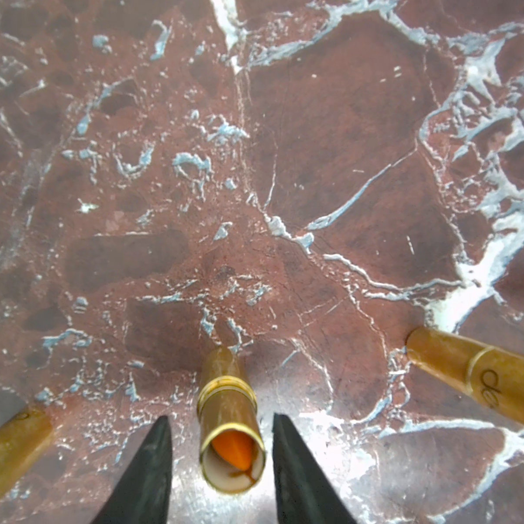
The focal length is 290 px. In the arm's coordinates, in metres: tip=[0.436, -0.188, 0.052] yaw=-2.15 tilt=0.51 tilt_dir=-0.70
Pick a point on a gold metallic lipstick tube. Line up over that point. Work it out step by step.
Gold metallic lipstick tube: at (232, 452)
Going straight down, the gripper lands at: (221, 426)
Error right in the picture ≈ 0.001 m
Error up in the picture ≈ 0.004 m
Picture right, in the arm's axes = (cos(yaw), sin(yaw)) = (cos(-2.15), sin(-2.15)) = (-0.547, -0.837)
Picture up, in the arm's axes = (-sin(yaw), cos(yaw)) = (0.837, -0.547)
Move = error right × picture right + error up × picture up = 0.001 × (-0.547, -0.837) + 0.004 × (0.837, -0.547) = (0.003, -0.003) m
Goal = tip + move = (0.436, -0.188) + (0.003, -0.003) = (0.439, -0.191) m
Length of the move = √(0.003² + (-0.003)²) = 0.004 m
Lined up before the move (within 0.02 m)? 0.004 < 0.02, so yes
